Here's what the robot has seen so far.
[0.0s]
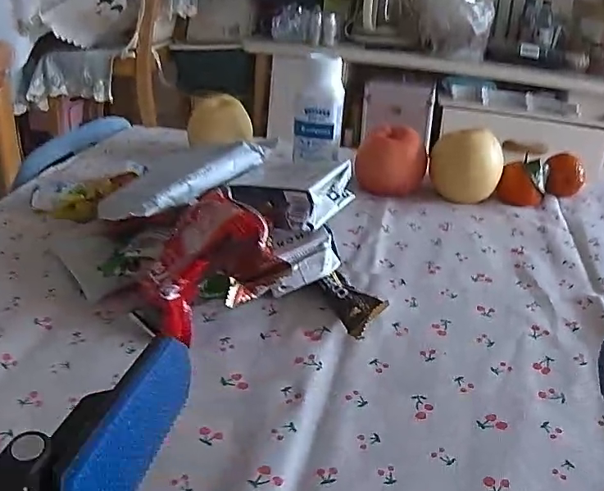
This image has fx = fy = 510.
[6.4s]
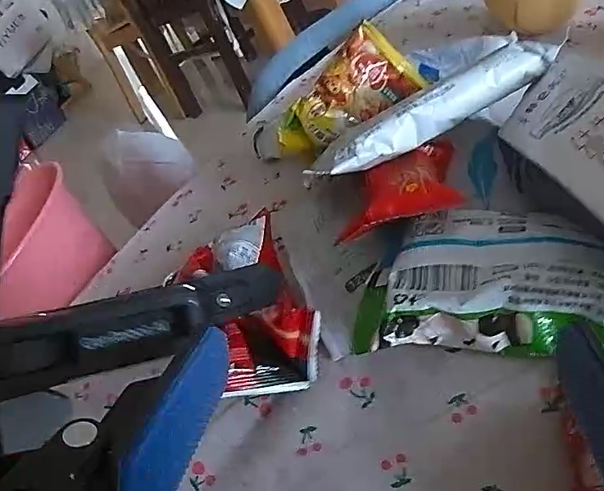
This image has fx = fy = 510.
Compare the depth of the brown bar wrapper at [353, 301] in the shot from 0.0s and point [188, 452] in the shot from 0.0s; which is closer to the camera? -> Point [188, 452] in the shot from 0.0s
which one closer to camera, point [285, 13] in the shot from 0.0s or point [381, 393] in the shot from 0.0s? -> Point [381, 393] in the shot from 0.0s
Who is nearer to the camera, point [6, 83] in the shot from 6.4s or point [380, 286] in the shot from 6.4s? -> Point [380, 286] in the shot from 6.4s
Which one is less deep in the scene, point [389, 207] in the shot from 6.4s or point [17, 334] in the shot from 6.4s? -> Point [17, 334] in the shot from 6.4s
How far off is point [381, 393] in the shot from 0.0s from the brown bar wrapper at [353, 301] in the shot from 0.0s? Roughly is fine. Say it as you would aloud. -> Three inches
